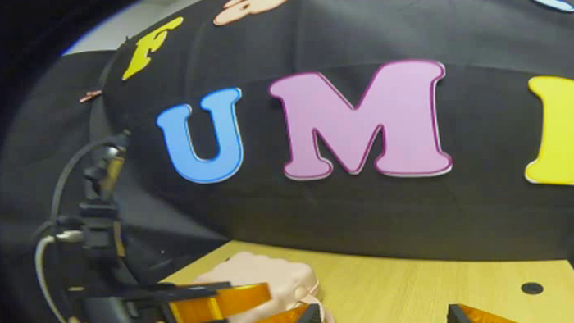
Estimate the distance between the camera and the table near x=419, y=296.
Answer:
approx. 0.415 m
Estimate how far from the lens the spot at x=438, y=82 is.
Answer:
approx. 0.379 m
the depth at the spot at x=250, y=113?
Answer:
approx. 0.604 m
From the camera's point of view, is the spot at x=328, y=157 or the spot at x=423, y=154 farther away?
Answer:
the spot at x=328, y=157
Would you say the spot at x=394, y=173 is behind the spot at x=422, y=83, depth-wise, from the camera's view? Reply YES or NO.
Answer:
YES
